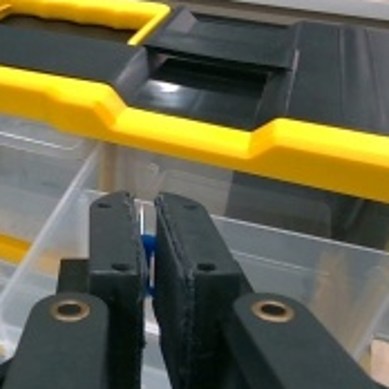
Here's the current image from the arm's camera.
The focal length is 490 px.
Between the surface at [228, 363] and the surface at [189, 97], the one closer to the camera is the surface at [228, 363].
By my estimate, the surface at [329, 265] is 17.7cm from the camera.
The camera is separated from the surface at [220, 282] by 8.1cm.
